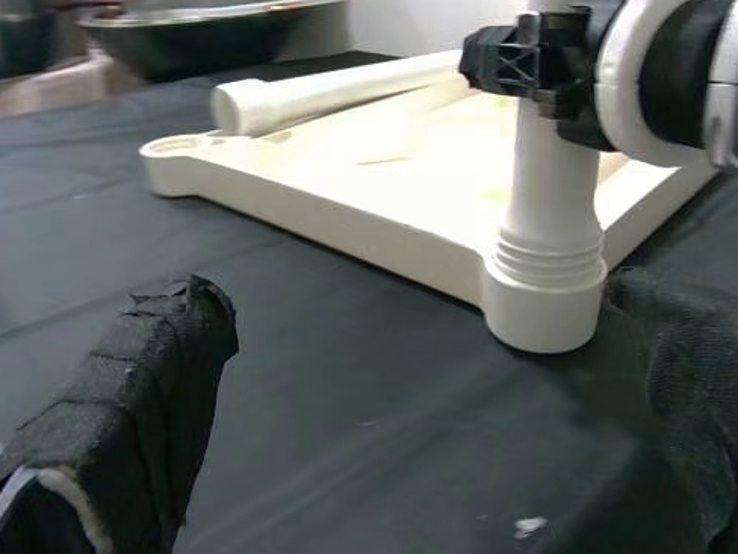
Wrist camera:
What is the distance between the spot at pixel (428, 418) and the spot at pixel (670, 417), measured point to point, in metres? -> Around 0.163 metres
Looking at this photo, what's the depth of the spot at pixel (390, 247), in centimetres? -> Around 33.8 centimetres
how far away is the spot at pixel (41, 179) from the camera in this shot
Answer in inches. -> Around 22.0 inches
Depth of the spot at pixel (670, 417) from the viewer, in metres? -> Around 0.086 metres
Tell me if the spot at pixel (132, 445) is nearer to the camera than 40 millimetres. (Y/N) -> N
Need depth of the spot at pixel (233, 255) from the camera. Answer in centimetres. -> Around 39.1 centimetres
